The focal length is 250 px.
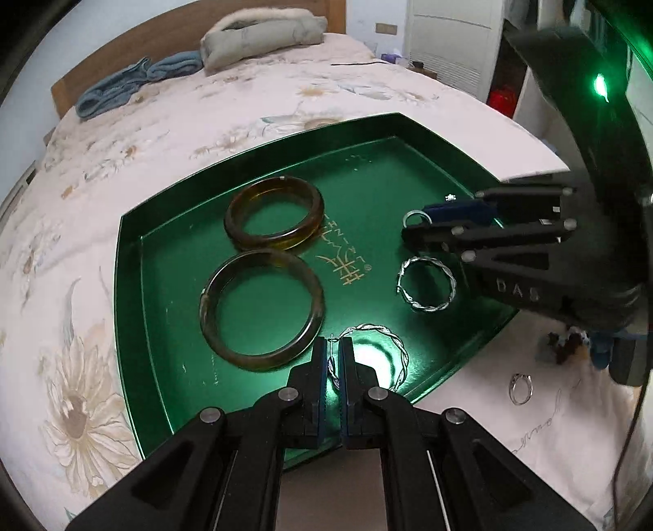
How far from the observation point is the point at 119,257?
0.451 ft

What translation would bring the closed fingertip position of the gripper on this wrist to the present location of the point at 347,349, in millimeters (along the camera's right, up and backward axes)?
(7, 3, 23)

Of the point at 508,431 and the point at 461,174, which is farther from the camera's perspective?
the point at 461,174

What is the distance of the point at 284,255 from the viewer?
152 mm

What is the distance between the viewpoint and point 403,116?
0.221m

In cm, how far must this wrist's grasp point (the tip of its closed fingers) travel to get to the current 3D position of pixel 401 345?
3.8

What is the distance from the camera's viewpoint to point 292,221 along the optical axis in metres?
0.181

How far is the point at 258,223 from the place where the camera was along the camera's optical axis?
0.180 metres

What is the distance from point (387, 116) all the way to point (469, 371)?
9.78 inches

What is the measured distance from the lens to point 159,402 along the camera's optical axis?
0.111 meters

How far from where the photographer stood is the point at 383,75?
507mm

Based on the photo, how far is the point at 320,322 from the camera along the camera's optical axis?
134 mm

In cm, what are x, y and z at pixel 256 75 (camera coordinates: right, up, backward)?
(-22.3, 60.0, -54.1)

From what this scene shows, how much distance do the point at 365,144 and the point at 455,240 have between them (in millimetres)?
175

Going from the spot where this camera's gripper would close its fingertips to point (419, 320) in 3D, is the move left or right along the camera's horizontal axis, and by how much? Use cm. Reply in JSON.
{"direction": "right", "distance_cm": 5.1}

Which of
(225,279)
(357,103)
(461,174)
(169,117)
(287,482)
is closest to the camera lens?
(287,482)

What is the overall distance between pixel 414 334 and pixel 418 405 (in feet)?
0.133

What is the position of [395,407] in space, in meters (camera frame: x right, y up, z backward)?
(0.020, -0.041, -0.071)

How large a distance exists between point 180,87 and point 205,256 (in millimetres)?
982

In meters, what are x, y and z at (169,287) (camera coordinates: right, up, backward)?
(-0.118, -0.007, -0.155)

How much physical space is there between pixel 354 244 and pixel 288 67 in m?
0.779

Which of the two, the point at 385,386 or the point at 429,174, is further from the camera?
the point at 429,174

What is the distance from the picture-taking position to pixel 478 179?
0.183 m

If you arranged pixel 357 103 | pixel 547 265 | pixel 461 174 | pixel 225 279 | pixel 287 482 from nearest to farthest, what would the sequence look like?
pixel 547 265
pixel 287 482
pixel 225 279
pixel 461 174
pixel 357 103

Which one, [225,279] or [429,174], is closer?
[225,279]

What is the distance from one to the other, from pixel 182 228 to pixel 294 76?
22.30 inches

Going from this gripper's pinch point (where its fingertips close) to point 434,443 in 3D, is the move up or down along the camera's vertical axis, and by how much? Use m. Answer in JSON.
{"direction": "down", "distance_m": 0.017}
